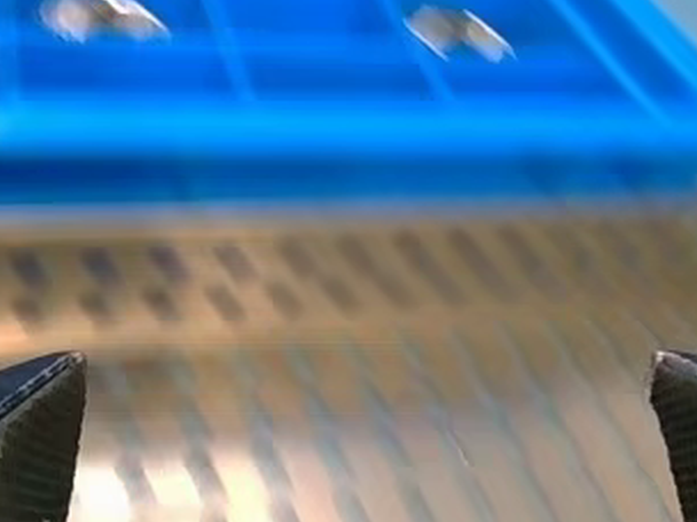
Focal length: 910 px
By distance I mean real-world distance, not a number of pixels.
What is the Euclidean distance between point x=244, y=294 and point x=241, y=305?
approximately 0.4 cm
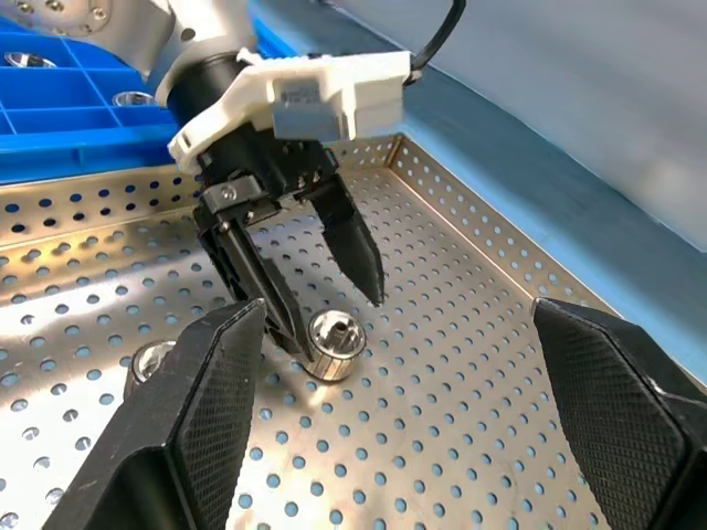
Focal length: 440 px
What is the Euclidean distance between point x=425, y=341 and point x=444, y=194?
approximately 16.4 cm
